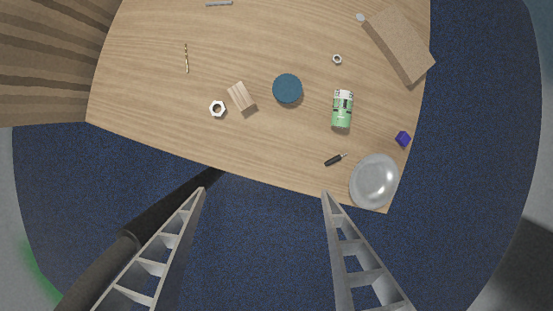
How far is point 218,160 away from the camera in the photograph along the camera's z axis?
35.1 centimetres

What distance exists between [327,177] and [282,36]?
267 mm

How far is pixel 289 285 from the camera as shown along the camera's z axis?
1467 mm

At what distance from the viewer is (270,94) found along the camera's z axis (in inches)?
13.14

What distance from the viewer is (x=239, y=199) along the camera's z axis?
4.405 feet

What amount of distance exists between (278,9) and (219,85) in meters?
0.182

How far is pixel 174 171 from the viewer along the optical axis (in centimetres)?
131.1

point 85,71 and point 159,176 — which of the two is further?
point 159,176

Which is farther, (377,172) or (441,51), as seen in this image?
(441,51)

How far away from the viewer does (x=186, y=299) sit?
151.3 cm

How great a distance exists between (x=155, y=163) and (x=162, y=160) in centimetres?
6.4

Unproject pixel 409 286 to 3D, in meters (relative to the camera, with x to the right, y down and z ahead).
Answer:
(1.433, 1.414, 1.520)

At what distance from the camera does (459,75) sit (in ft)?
3.913

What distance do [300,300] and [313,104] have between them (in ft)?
6.008

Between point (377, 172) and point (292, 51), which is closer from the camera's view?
point (292, 51)

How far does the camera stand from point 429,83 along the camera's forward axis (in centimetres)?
121.4

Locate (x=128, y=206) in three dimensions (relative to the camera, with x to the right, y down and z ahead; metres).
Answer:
(-1.265, 0.439, 1.359)
